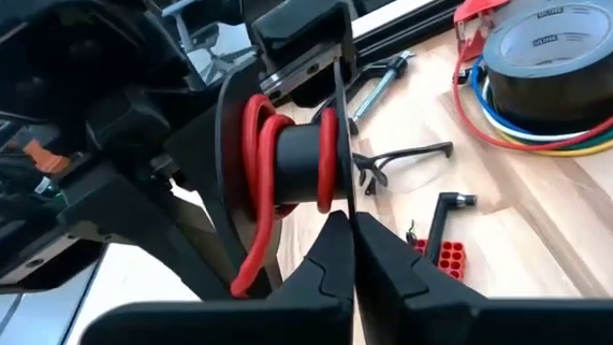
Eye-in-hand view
depth reading for the surface at (398, 18) - 556 millimetres
depth reading for the surface at (607, 253) - 234 millimetres
depth reading for the surface at (446, 67) - 449 millimetres
depth reading for the surface at (261, 182) - 107 millimetres
